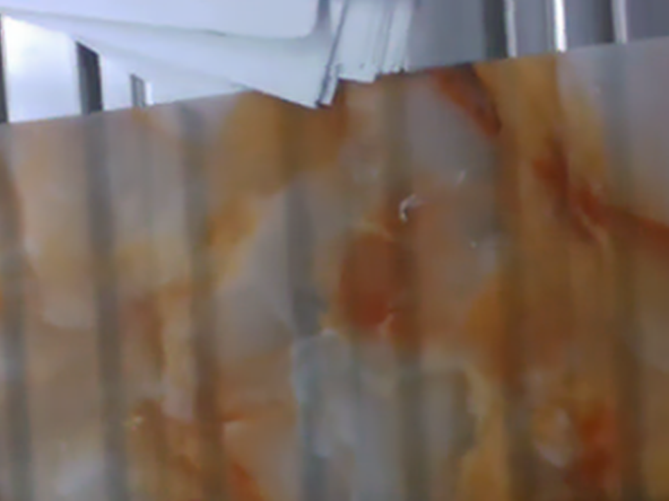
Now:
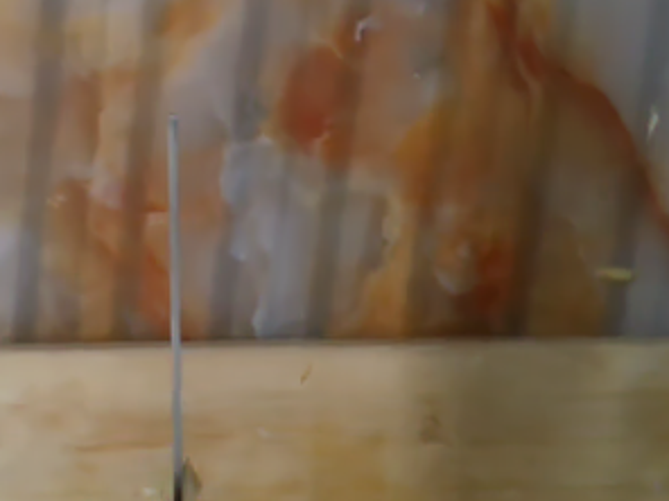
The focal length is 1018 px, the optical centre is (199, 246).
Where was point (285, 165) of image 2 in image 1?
[354, 355]
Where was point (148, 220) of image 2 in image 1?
[225, 429]
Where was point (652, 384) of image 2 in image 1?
out of view
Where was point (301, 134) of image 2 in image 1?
[364, 321]
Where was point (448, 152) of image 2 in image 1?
[521, 317]
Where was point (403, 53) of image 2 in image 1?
[454, 224]
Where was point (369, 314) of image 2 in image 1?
[469, 498]
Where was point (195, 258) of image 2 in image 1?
[277, 462]
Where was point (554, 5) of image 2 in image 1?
[606, 151]
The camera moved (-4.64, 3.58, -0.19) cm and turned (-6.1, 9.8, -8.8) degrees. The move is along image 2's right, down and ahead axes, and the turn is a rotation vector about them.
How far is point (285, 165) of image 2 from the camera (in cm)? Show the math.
In image 1: (354, 355)
Lens distortion: small
With the camera's turn undone = (354, 355) rotated by (6.1, -9.8, 8.8) degrees = (169, 255)
Parallax in x = 169 - 285 = -116 px
Pixels from centre = 169 - 199 = -30 px
Depth = (focal length * move right - pixels from centre * move ahead) / parallax = (1018 * (-4.64) - (-30) * (-0.19)) / (-116) = (-4723.52 - 5.7) / (-116) = -4729.22 / (-116) = 40.8 cm
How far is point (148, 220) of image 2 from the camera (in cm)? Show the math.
In image 1: (225, 429)
Lens distortion: small
With the camera's turn undone = (225, 429) rotated by (6.1, -9.8, 8.8) degrees = (31, 309)
Parallax in x = 31 - 148 = -117 px
Pixels from centre = 31 - 199 = -168 px
Depth = (focal length * move right - pixels from centre * move ahead) / parallax = (1018 * (-4.64) - (-168) * (-0.19)) / (-117) = (-4723.52 - 31.92) / (-117) = -4755.44 / (-117) = 40.6 cm
